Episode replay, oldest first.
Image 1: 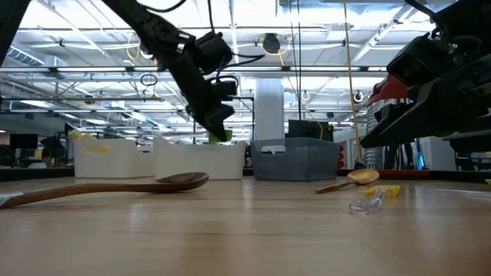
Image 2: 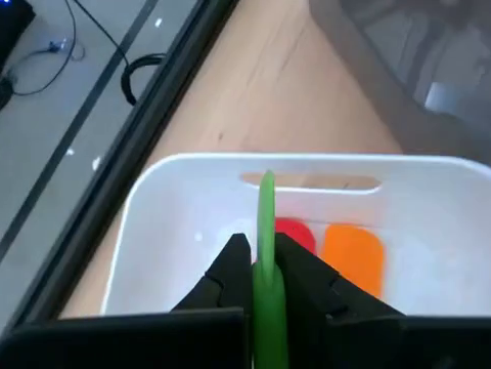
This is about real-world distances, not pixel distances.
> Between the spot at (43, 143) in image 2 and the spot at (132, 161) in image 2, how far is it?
About 5.0ft
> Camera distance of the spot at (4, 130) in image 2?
About 5.2ft
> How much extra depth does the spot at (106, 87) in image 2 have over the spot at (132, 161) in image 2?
About 4.1ft
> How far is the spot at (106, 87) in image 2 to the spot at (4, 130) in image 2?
About 2.0ft
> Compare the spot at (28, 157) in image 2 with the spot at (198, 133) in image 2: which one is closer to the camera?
The spot at (198, 133) in image 2
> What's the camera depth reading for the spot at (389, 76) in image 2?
About 0.7ft
